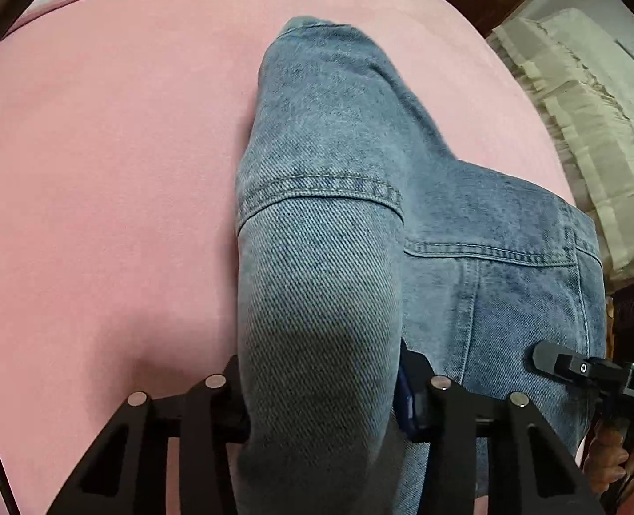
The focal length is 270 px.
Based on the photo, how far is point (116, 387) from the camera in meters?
0.10

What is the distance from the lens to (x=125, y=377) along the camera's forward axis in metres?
0.11

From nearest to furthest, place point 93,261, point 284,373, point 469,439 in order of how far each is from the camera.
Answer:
1. point 469,439
2. point 284,373
3. point 93,261

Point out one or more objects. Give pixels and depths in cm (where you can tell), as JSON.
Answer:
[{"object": "pink bed sheet", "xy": [103, 182], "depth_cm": 13.1}, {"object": "blue denim jacket", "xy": [481, 245]}]

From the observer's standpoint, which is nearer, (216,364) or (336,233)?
(336,233)

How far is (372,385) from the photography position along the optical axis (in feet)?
0.24

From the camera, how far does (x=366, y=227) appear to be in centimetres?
8.6

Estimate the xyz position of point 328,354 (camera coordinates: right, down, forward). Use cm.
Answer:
(0.3, 2.7, 7.3)

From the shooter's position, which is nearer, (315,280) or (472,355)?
(315,280)

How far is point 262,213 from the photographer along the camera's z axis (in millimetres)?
91

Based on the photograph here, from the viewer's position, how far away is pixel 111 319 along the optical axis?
0.11 m

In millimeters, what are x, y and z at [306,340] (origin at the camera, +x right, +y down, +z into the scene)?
(-3, 23, 74)

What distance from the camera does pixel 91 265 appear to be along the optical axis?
0.12 metres

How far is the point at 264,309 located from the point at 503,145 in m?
0.43

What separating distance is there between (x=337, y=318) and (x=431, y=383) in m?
0.04

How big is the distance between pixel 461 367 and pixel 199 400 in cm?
15.2

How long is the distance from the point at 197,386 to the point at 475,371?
0.16 metres

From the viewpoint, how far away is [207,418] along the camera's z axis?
6.1 centimetres
